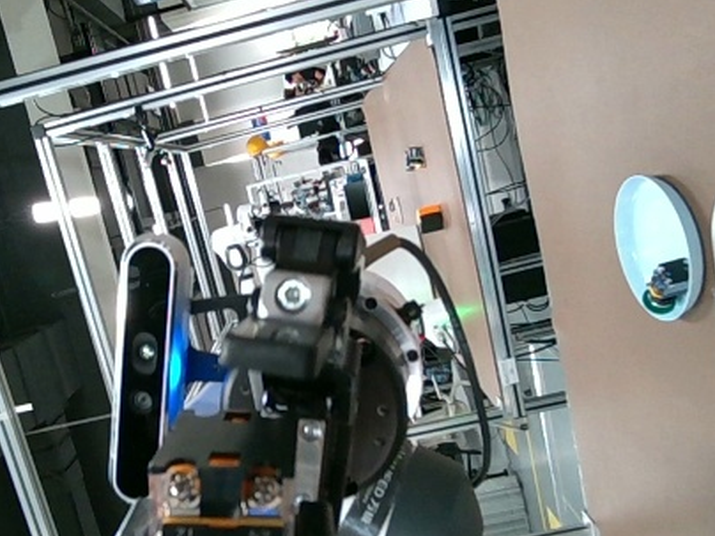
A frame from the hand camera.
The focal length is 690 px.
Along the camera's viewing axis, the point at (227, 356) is 0.150 meters out.
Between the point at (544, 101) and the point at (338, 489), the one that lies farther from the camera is the point at (544, 101).
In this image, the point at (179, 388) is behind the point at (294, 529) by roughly 0.076 meters.
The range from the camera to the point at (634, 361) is 1.083 meters.
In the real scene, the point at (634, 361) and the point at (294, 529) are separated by 1.043 meters, point to point.
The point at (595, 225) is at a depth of 1.125 meters.
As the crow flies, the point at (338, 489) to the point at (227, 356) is 0.053 meters.
